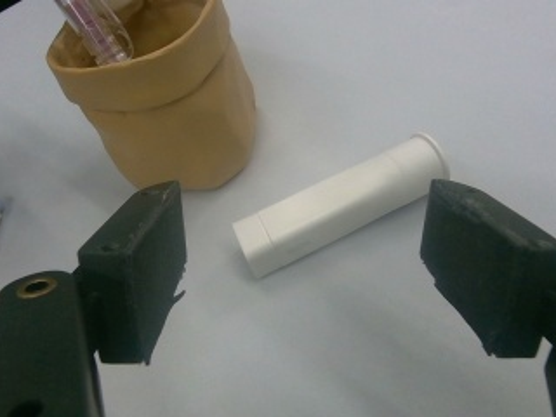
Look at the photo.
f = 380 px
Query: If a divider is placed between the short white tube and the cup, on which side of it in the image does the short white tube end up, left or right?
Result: right
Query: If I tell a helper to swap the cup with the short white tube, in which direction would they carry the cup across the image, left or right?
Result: right
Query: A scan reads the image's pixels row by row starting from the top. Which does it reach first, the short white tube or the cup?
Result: the cup
